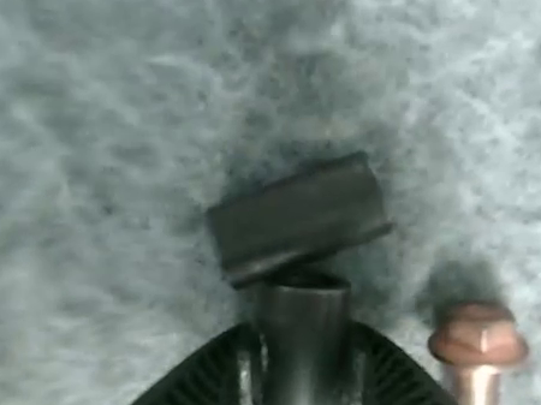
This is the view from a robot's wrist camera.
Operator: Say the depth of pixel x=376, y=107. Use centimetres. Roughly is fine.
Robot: 11cm.
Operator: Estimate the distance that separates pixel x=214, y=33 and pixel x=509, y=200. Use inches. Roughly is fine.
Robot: 3in.
